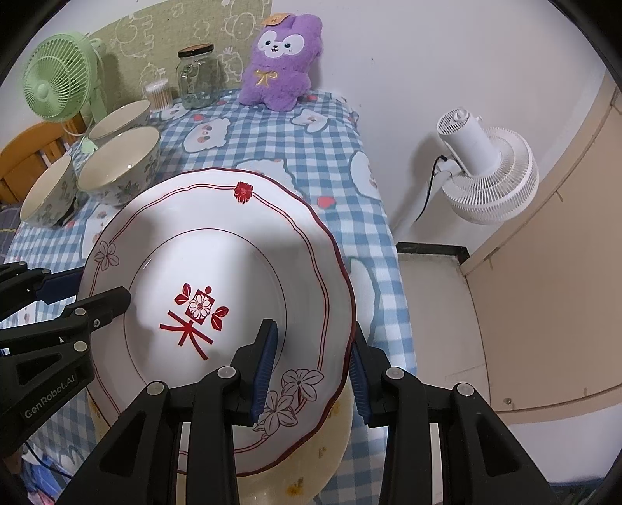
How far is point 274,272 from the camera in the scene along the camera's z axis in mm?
134

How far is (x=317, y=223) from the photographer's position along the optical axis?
12.2 cm

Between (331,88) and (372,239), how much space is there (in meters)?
0.432

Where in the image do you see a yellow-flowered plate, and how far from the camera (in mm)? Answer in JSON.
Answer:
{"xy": [311, 466], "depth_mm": 112}

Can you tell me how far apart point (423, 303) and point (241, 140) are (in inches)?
41.01

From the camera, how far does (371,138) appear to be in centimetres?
57.7

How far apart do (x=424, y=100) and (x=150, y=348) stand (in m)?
0.706

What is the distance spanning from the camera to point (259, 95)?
357 mm

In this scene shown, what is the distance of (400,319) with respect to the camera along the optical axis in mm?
213

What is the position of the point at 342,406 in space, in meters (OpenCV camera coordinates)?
(0.022, 0.091, 0.138)

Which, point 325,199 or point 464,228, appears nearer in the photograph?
point 325,199

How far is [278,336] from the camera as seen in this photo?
0.123 m

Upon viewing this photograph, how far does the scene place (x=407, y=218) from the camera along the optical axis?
649 millimetres

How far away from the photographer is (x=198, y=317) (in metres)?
0.131

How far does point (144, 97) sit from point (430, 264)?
1.368 m

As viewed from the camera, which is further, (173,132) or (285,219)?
(173,132)

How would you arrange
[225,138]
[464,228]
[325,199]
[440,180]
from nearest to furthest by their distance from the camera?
[325,199] < [225,138] < [440,180] < [464,228]

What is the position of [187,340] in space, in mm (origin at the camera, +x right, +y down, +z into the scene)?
(-73, 44, 125)
